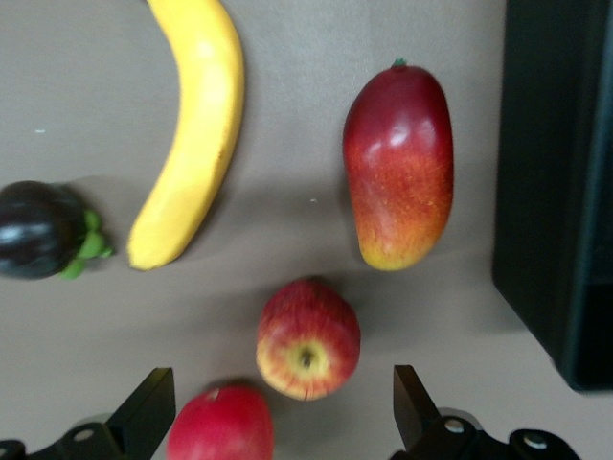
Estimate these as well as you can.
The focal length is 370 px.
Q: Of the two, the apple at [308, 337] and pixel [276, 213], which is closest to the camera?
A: The apple at [308, 337].
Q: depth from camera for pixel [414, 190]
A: Around 20.3 centimeters.
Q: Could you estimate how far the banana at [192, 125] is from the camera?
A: Around 21.0 centimeters.
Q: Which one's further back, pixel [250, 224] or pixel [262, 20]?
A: Pixel [250, 224].
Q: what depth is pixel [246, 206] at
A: Around 26.0 centimeters.
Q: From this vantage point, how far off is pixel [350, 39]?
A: Around 22.9 centimeters.
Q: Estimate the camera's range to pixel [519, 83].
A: Around 21.6 centimeters.
